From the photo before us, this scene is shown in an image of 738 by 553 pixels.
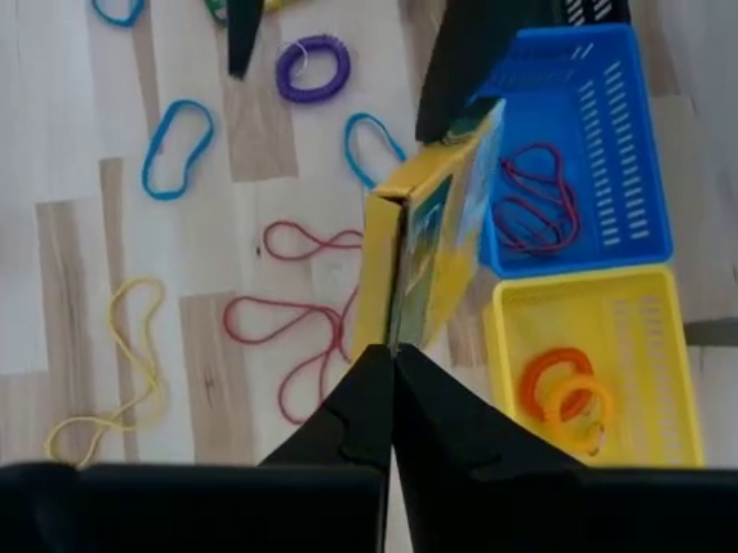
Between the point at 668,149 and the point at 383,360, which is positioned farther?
the point at 668,149

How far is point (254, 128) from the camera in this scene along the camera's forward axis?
344 millimetres

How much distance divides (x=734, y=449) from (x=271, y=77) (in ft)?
1.379

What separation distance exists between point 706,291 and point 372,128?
27.0cm

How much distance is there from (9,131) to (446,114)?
33.5 cm

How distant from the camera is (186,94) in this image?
34.1 centimetres

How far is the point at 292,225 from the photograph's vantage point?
0.340 m

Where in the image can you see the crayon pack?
(431, 245)

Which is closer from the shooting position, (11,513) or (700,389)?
(11,513)

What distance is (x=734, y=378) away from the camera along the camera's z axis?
1.216ft

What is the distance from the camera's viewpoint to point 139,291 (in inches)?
12.73

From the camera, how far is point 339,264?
34.2 cm

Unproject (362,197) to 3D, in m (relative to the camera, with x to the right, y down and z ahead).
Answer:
(-0.005, -0.055, 0.349)

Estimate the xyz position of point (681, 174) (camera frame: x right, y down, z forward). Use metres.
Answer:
(0.232, -0.076, 0.382)

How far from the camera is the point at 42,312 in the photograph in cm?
31.4

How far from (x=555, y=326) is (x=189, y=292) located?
9.91 inches

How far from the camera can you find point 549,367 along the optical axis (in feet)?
1.138

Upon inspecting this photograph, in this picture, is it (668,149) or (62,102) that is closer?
(62,102)
